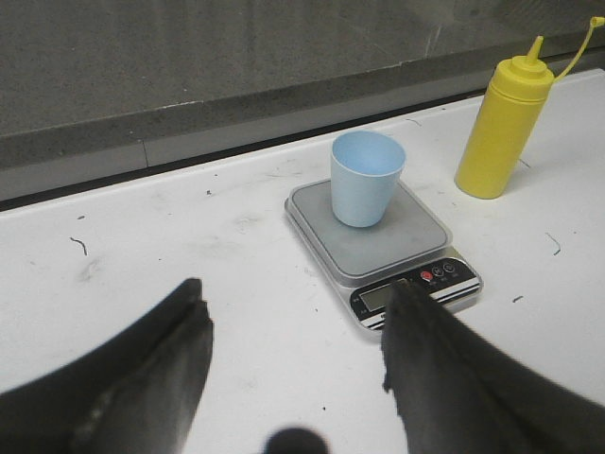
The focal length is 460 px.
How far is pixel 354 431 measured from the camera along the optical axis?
37.9 centimetres

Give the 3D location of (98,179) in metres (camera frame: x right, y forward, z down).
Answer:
(-0.260, 0.593, -0.034)

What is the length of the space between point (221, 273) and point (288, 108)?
0.26 meters

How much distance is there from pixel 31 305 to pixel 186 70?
34.0 cm

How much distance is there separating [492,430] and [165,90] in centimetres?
57.2

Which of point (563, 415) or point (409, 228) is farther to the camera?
point (409, 228)

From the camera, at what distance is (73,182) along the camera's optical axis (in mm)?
565

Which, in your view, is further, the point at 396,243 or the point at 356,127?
the point at 356,127

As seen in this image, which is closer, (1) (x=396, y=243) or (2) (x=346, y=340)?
(2) (x=346, y=340)

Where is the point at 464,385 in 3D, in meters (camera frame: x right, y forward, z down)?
(0.027, 0.078, 0.030)

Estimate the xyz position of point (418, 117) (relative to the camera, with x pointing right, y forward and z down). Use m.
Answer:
(0.185, 0.749, -0.142)

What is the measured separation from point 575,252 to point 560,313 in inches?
4.04

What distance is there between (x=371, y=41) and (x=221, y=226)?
0.39m

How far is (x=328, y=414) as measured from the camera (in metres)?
0.39

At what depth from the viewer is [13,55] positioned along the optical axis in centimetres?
55.9

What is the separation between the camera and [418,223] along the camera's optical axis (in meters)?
0.51

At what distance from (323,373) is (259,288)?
0.11 metres

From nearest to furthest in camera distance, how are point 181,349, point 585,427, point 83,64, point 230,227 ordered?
point 585,427
point 181,349
point 230,227
point 83,64

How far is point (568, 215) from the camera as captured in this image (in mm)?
591

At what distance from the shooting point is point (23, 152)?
507 millimetres

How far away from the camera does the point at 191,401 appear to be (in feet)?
0.34

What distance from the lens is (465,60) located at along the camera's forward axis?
0.73m

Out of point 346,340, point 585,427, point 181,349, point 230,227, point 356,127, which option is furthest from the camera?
point 356,127
